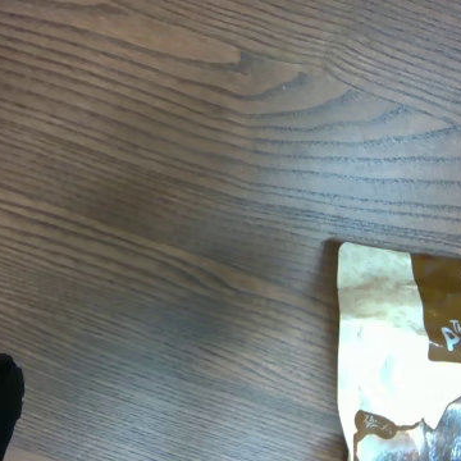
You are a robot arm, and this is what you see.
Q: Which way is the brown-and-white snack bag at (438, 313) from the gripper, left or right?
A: right
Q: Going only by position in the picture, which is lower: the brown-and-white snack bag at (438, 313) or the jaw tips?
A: the jaw tips
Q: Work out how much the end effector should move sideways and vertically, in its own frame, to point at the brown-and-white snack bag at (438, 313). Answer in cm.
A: right by 11.5 centimetres and down by 7.7 centimetres
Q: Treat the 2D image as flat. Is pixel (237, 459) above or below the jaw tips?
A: below
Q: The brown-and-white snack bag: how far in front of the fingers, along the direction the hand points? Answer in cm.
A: 12.6 centimetres
